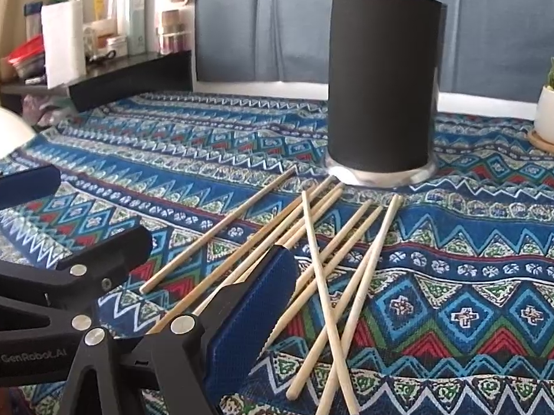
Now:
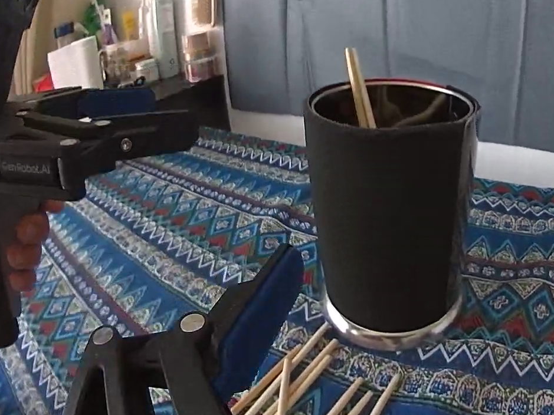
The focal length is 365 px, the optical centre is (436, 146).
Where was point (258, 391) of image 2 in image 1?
[283, 215]
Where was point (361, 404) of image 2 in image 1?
[374, 214]
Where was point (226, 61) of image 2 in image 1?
[195, 36]
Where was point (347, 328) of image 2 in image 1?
[350, 175]
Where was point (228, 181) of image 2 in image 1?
[215, 116]
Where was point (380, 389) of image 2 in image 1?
[387, 204]
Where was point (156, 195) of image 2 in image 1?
[149, 128]
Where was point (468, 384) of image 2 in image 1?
[456, 198]
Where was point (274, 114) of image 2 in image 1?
[238, 82]
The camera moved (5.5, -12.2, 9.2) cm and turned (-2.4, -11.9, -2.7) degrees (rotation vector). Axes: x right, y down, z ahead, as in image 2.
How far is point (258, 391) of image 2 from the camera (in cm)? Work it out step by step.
In image 1: (283, 215)
Lens distortion: too large to triangulate
Depth by eye ≈ 17.4 cm
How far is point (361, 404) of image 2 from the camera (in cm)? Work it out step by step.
In image 1: (374, 214)
Lens distortion: too large to triangulate
Depth by eye ≈ 18.0 cm
